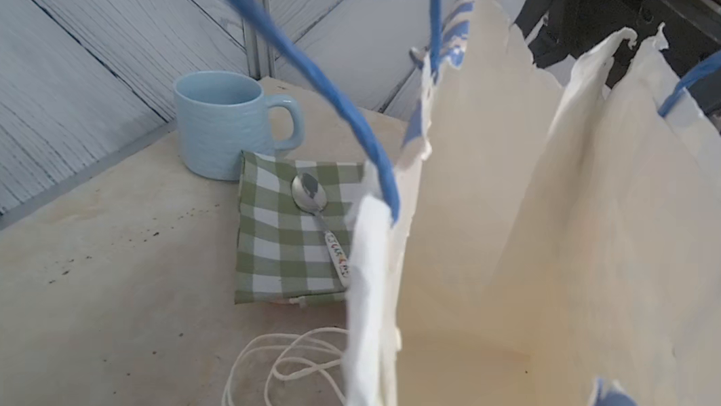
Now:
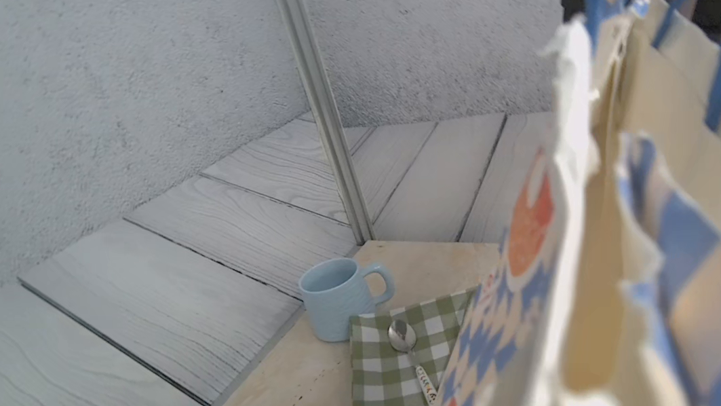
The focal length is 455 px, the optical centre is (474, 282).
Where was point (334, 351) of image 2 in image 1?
[211, 189]
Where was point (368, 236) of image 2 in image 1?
[267, 72]
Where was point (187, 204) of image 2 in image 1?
out of view
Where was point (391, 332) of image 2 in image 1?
[296, 184]
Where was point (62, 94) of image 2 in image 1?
out of view
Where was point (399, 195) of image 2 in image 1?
[321, 32]
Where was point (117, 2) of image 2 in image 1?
out of view
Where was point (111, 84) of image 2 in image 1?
out of view
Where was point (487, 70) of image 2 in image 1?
out of view
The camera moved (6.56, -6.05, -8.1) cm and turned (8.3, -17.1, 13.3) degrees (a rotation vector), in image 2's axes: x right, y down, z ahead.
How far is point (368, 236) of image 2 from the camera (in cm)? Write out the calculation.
Match in image 1: (267, 72)
Lens distortion: small, but non-square pixels can throw off triangulation
Estimated depth ≈ 94.2 cm
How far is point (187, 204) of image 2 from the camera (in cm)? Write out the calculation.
Match in image 1: out of view, so can't triangulate
Estimated depth ≈ 61.0 cm
